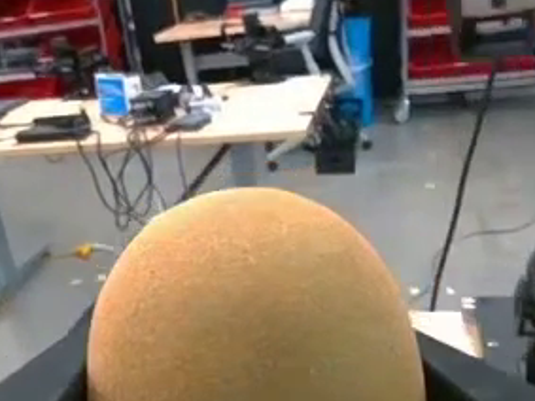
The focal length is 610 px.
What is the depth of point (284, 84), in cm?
233.7
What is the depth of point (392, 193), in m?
3.16
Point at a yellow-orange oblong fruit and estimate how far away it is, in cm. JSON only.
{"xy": [258, 379], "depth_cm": 6.6}
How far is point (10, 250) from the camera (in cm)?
293.0
